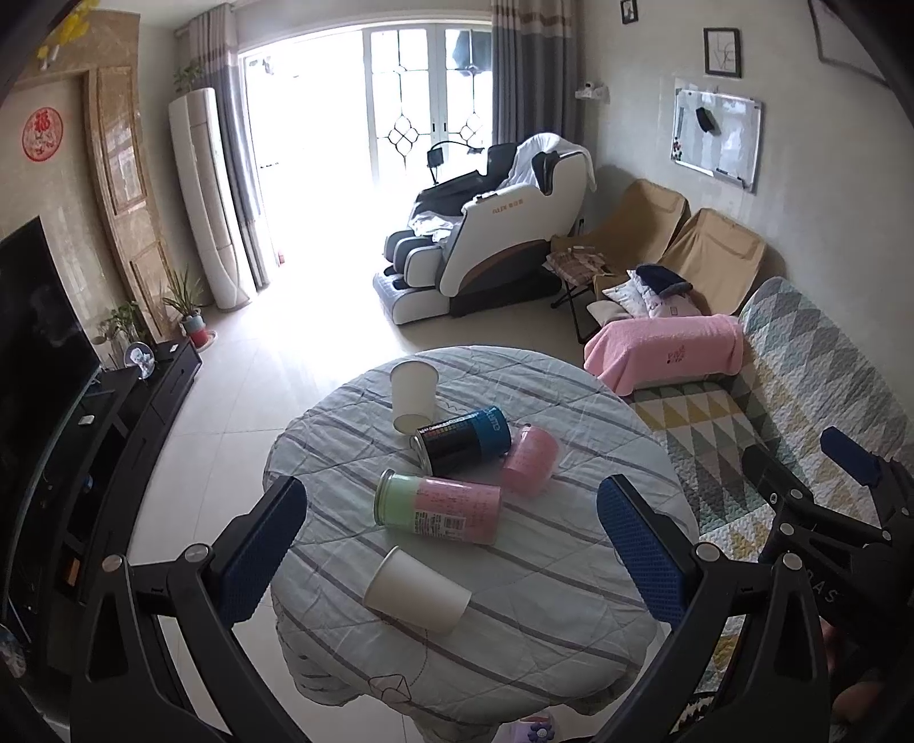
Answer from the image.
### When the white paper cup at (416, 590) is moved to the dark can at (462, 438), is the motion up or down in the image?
Up.

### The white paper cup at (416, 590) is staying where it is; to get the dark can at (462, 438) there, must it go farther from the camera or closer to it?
Closer.

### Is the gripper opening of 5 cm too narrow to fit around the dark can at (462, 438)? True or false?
True.

